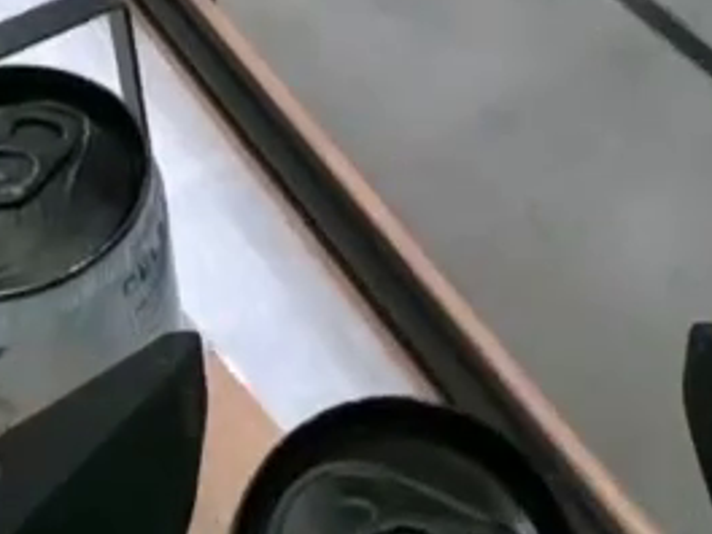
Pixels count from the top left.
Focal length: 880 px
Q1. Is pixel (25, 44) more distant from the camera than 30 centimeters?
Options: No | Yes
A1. Yes

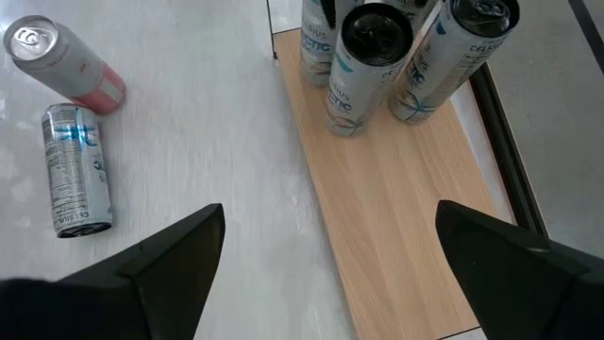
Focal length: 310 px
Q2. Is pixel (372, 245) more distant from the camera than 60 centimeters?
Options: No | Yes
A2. No

